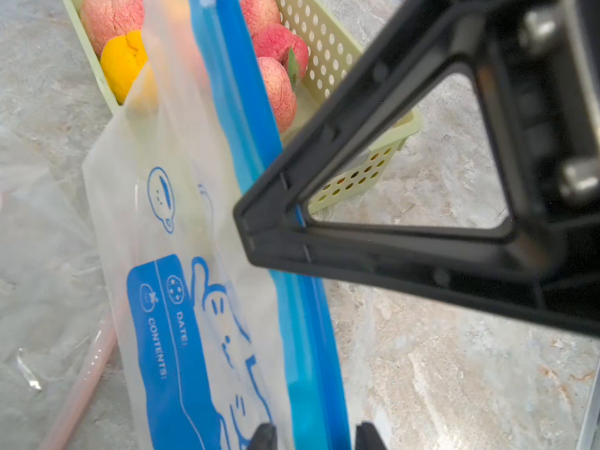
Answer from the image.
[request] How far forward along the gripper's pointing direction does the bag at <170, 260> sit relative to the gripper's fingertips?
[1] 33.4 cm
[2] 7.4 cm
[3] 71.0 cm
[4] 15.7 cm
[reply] [2]
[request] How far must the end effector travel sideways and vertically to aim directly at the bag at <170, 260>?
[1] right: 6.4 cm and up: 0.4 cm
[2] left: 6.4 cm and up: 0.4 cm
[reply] [2]
